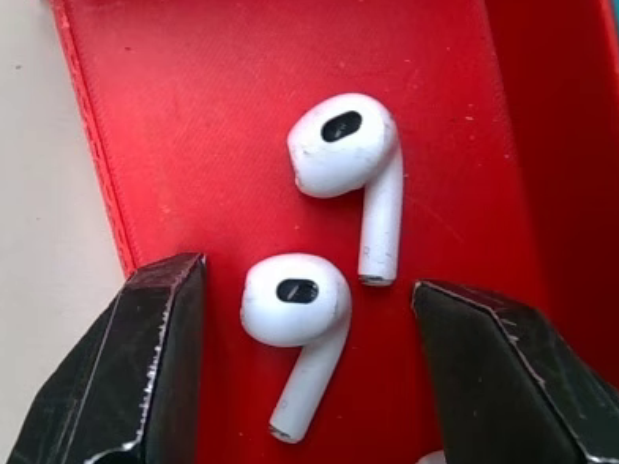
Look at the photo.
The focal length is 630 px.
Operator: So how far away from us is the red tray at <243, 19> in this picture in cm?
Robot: 10.6 cm
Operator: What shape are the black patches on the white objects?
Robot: Rounded ovals
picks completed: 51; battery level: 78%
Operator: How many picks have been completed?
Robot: 51 picks have been completed.
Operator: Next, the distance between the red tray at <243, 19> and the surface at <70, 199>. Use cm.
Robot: 4.2 cm
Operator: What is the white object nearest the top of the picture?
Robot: It is a wireless earbud with a short stem.
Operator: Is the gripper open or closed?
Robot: The gripper is open.
